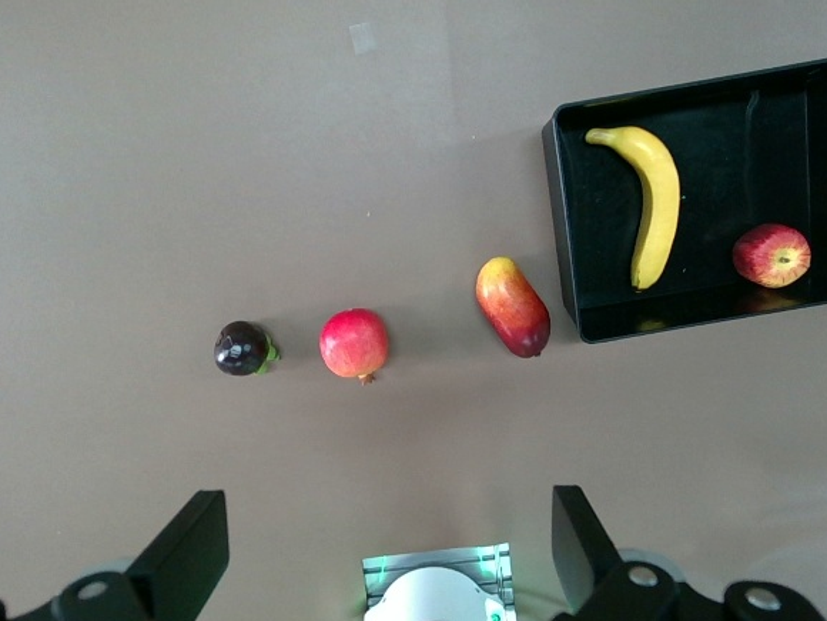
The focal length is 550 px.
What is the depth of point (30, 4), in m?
0.59
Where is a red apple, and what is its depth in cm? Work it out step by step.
Location: (773, 254)
Edge pixels: (772, 224), (772, 289)
Size in pixels = 289 - 224 = 65 px
Physical size ≈ 7.1 cm
Depth = focal length * physical size / size in pixels = 550 * 7.1 / 65 = 60.1 cm
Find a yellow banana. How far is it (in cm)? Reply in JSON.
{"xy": [655, 200], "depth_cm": 60.6}
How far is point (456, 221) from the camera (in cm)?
64.3
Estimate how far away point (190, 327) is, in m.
0.67
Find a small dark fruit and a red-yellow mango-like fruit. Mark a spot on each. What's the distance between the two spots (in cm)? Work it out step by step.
Small dark fruit: pixel (243, 349), depth ≈ 61.6 cm
Red-yellow mango-like fruit: pixel (514, 306), depth ≈ 60.6 cm
Offset across the image ≈ 30.4 cm
Depth offset = 61.6 - 60.6 = 1.0 cm
Total distance = sqrt(offset across the image^2 + depth offset^2) = sqrt(30.4^2 + 1.0^2) = 30.4 cm
